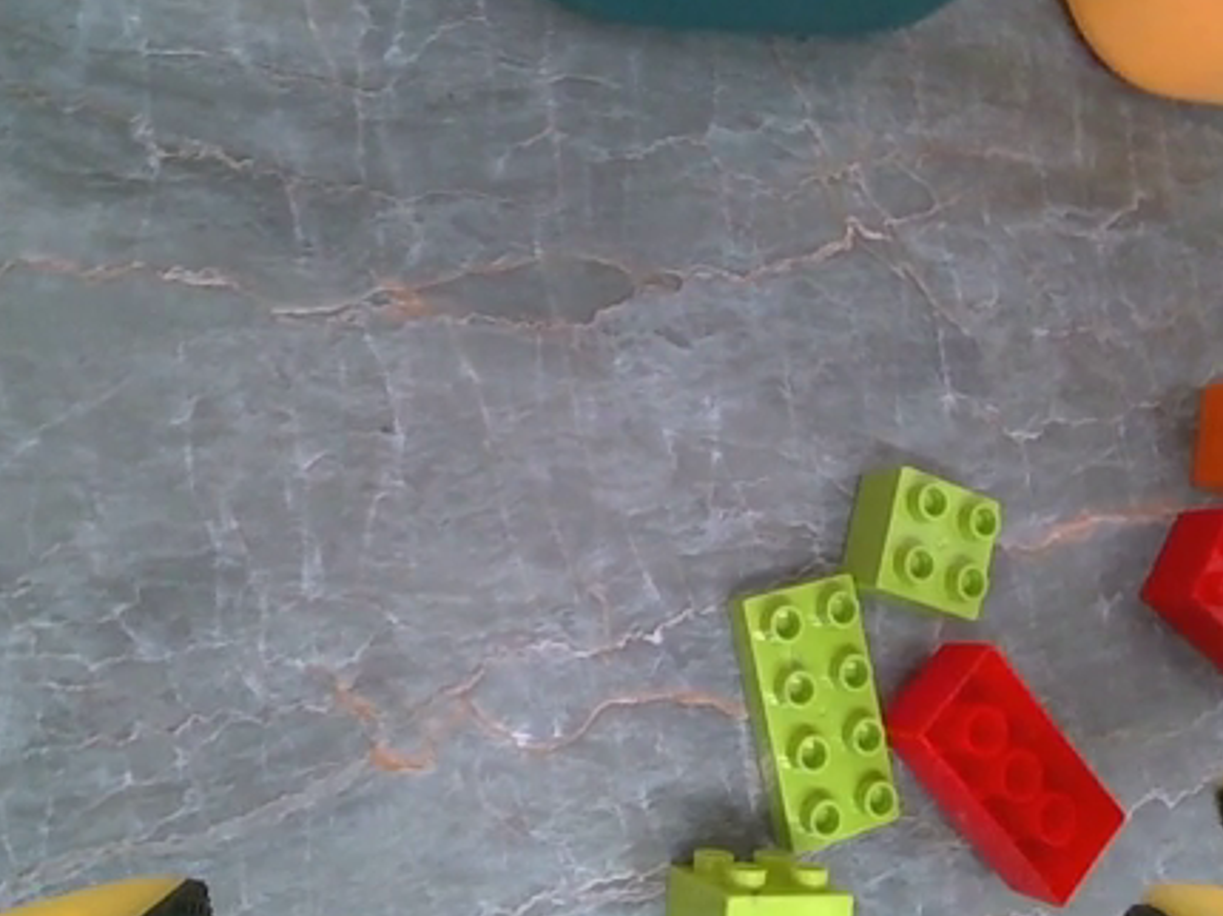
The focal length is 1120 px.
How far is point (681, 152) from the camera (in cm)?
28.0
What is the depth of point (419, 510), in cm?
24.9
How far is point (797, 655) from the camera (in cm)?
27.2
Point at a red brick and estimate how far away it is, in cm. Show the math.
Position in the image: (1002, 769)
Edges: (920, 667), (1084, 878)
Size in pixels = √((1084 − 920)² + (878 − 667)²) = 267 px
Real size ≈ 6.9 cm
Distance = focal length × real size / size in pixels = 1120 × 6.9 / 267 = 28.9 cm
